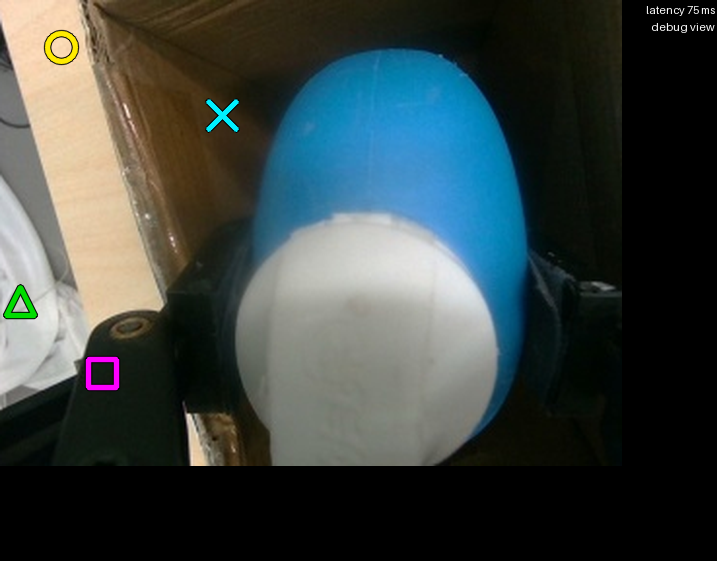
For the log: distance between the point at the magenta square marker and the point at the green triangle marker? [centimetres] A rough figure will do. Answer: The direct distance between the point at the magenta square marker and the point at the green triangle marker works out to 129 cm.
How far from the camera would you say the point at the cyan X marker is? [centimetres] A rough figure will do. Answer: The camera sees the point at the cyan X marker at a depth of 12 cm.
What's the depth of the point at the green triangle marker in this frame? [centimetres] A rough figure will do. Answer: The distance between the lens and the point at the green triangle marker is 112 cm.
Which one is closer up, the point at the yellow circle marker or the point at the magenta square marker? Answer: Of the two, the point at the yellow circle marker and the point at the magenta square marker, the one nearest the camera is the point at the magenta square marker.
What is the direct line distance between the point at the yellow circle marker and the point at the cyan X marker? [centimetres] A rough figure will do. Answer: From the point at the yellow circle marker to the point at the cyan X marker it is 25 cm.
